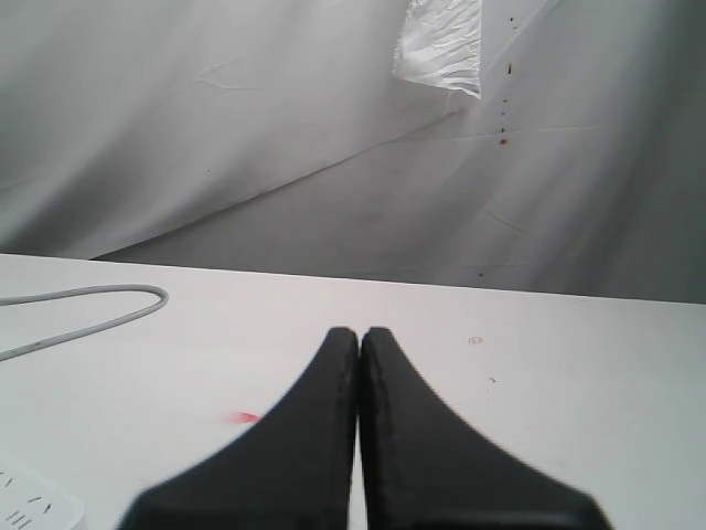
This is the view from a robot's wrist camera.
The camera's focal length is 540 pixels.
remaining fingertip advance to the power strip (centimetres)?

16.3 cm

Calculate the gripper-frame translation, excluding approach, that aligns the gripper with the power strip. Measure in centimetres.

left by 19.7 cm, down by 19.7 cm

